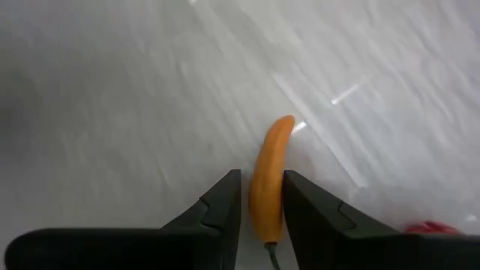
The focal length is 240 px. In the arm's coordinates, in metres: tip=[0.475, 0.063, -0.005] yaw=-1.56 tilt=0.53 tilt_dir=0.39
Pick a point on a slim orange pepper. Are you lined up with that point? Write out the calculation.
Slim orange pepper: at (271, 176)
Spot straight below the gripper: (263, 177)
Error right in the image ≈ 0.004 m
Error up in the image ≈ 0.001 m
Image right, in the arm's axes = (cos(yaw), sin(yaw)) = (cos(-1.56), sin(-1.56)) = (0.011, -1.000)
Image up, in the arm's axes = (-sin(yaw), cos(yaw)) = (1.000, 0.011)
Move = error right × image right + error up × image up = 0.004 × (0.011, -1.000) + 0.001 × (1.000, 0.011) = (0.001, -0.004) m
Goal = tip + move = (0.475, 0.063) + (0.001, -0.004) = (0.476, 0.059) m
Length of the move = √(0.001² + (-0.004)²) = 0.004 m
Lined up (within 0.02 m)? 0.004 < 0.02, so yes
